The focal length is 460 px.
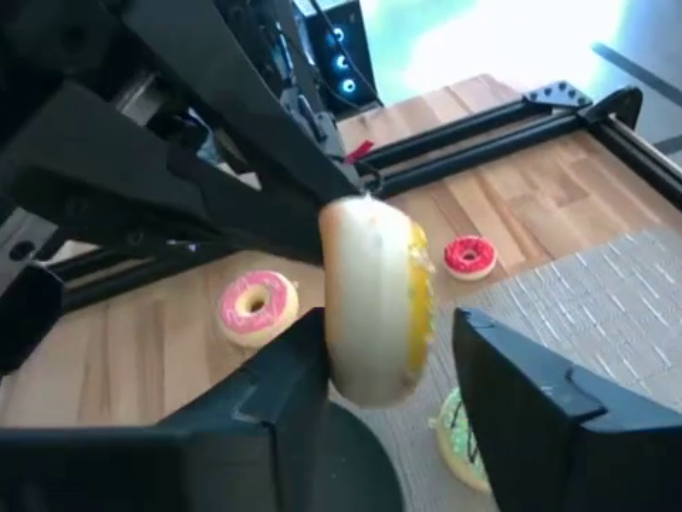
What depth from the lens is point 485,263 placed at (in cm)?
44.3

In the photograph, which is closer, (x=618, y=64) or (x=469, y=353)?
(x=469, y=353)

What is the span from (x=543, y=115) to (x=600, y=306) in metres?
0.280

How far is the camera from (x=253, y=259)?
53.9 cm

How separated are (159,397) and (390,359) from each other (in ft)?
1.378

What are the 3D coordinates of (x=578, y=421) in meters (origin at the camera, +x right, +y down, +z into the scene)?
(0.031, 0.021, 0.058)

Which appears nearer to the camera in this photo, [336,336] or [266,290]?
[336,336]

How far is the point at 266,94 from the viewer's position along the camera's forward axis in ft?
0.343

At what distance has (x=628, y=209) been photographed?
0.464m

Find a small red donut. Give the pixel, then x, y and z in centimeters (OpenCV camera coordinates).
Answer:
(469,256), at (12.8, 0.1, 45.8)

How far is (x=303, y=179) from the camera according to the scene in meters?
0.103

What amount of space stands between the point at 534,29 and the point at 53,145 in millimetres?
2800

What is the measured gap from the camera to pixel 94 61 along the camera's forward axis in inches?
4.16

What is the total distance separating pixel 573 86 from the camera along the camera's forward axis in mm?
580

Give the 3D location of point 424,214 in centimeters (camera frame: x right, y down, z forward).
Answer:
(9.5, -4.8, 52.5)

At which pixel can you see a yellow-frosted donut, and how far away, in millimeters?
(377,302), 86 millimeters

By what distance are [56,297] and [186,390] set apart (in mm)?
327

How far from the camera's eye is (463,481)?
0.328 metres

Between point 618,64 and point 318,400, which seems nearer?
point 318,400
